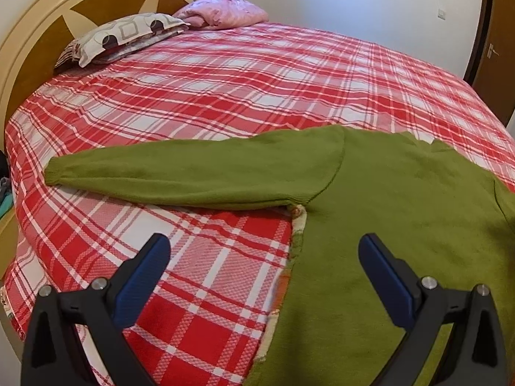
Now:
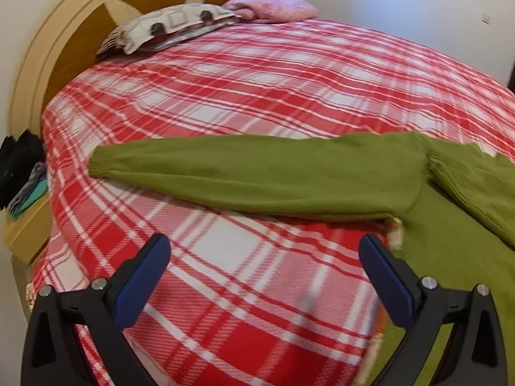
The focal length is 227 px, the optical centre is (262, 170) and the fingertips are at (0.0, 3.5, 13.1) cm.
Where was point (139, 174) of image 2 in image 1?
[84, 179]
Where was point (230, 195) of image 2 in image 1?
[151, 192]
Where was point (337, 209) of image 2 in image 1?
[238, 198]
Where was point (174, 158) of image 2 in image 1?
[111, 164]
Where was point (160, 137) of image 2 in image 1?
[103, 146]
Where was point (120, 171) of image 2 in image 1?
[69, 177]
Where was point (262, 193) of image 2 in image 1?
[176, 189]
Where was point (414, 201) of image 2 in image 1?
[322, 188]
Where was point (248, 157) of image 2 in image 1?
[171, 159]
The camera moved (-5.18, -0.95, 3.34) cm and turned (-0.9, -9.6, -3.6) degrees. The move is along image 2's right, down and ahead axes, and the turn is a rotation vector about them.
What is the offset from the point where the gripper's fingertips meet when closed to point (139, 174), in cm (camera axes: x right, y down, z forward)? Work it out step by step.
In image 1: (84, 179)
Lens distortion: too large to triangulate
Estimated depth ≈ 21.9 cm
Right of the camera ≈ -13.3 cm
Down from the camera ≈ 0.5 cm
Offset = (right, down, depth) - fingertips = (-13.3, 0.5, 21.9) - (0.0, 3.5, 13.1) = (-13.3, -3.0, 8.8) cm
Is that point where the fingertips would close? no
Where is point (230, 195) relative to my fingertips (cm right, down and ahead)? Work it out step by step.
In image 1: (151, 192)
Lens distortion: too large to triangulate
Estimated depth ≈ 20.2 cm
Right of the camera = (x - centre x) * depth / focal length = (230 - 262) * 20.2 / 227 = -2.8 cm
Down from the camera = (y - centre y) * depth / focal length = (195 - 170) * 20.2 / 227 = 2.2 cm
Offset = (right, down, depth) - fingertips = (-2.8, 2.2, 20.2) - (0.0, 3.5, 13.1) = (-2.8, -1.3, 7.1) cm
Is that point where the fingertips would close? no
